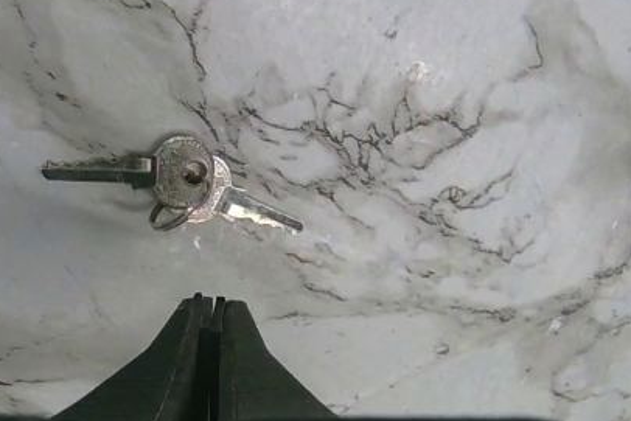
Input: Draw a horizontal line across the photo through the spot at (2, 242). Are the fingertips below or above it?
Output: Below
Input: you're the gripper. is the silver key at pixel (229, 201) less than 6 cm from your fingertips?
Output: Yes
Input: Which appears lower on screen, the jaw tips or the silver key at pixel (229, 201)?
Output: The jaw tips
